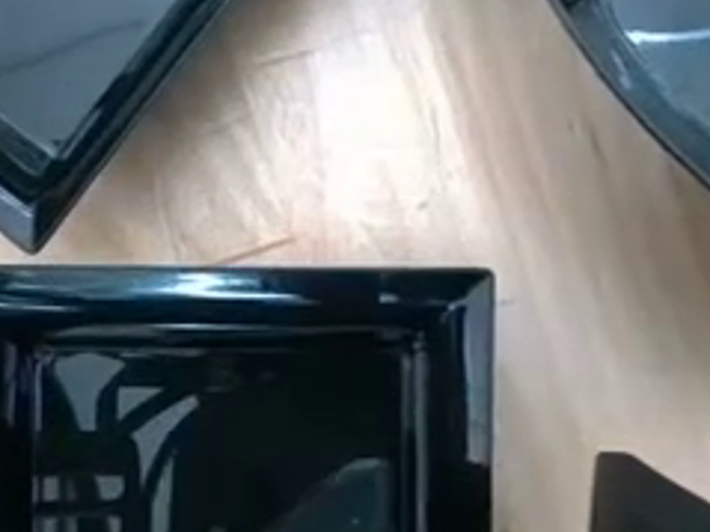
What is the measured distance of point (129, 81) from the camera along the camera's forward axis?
4.28 inches

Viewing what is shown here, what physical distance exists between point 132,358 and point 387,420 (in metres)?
0.030

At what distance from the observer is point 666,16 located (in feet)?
0.382

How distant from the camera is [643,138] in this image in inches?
4.71

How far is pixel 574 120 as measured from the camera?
12.0 cm

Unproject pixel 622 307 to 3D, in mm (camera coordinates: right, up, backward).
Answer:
(33, -5, -118)

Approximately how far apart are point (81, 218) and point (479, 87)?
5.2cm

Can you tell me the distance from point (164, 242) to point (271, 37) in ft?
0.095

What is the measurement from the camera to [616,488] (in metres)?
0.093

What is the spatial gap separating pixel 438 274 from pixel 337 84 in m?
0.031

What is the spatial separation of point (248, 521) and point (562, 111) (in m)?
0.063

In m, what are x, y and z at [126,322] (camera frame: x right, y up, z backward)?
(-0.025, -0.006, -0.106)

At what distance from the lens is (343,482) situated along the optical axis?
96mm

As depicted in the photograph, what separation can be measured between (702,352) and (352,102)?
54mm

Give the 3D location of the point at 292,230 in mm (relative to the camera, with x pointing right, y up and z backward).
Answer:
(-8, 4, -120)

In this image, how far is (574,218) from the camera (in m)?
0.119

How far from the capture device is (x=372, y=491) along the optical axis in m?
0.093

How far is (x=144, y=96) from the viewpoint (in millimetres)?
109
